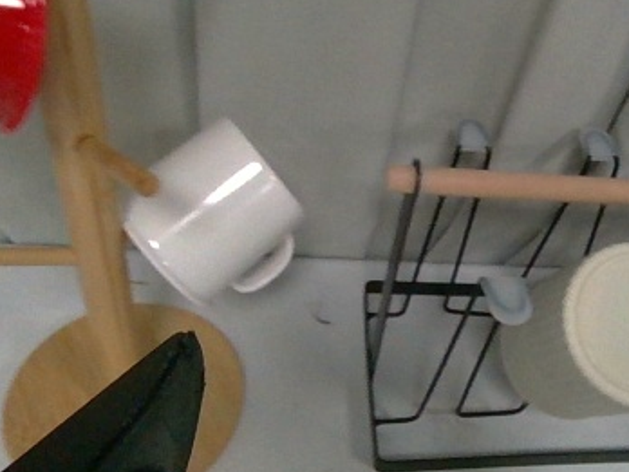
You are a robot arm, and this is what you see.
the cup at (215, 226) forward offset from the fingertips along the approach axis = 0.193 meters
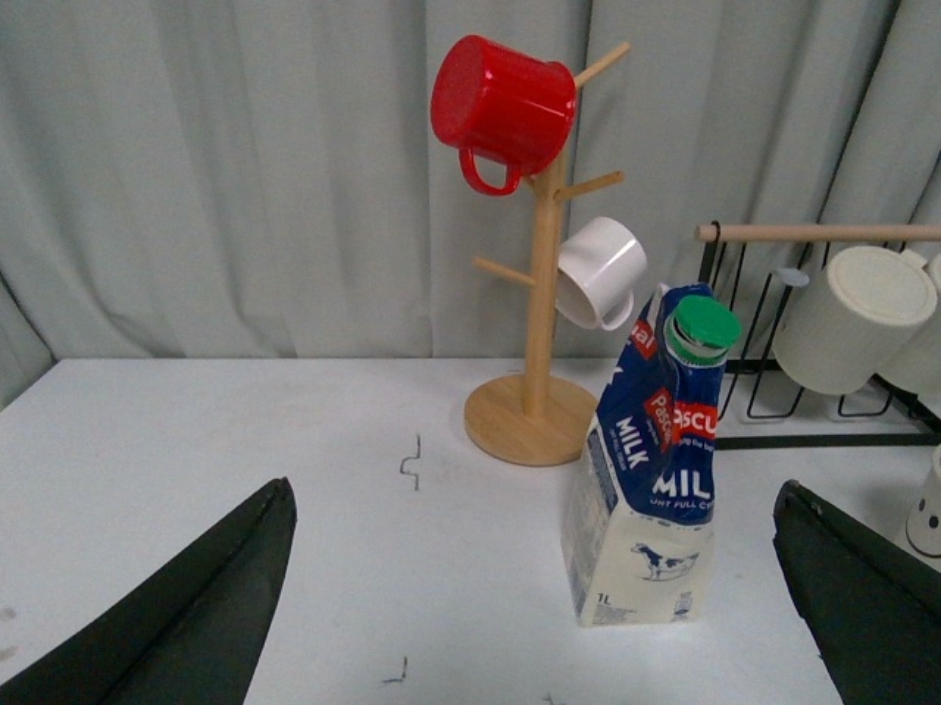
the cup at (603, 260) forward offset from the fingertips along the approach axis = 0.365 meters
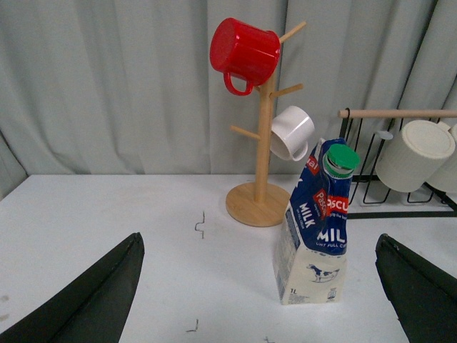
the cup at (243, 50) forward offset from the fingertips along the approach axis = 0.302 meters
